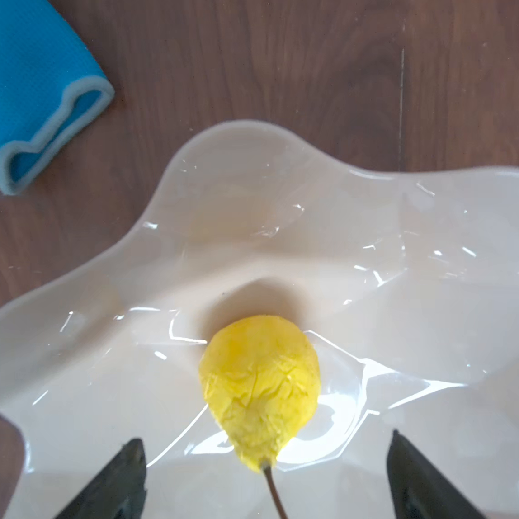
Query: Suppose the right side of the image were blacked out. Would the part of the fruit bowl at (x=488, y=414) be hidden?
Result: yes
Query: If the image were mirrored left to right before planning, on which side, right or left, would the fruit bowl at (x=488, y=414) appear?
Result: left
